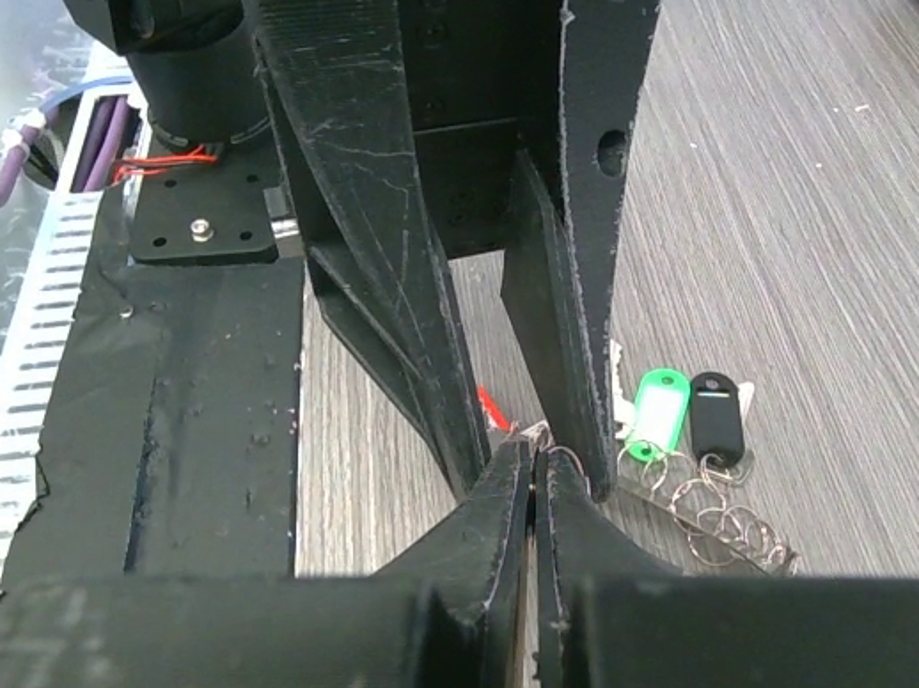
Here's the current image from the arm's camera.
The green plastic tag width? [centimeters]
2.0 centimetres.
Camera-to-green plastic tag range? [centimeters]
30.3 centimetres.
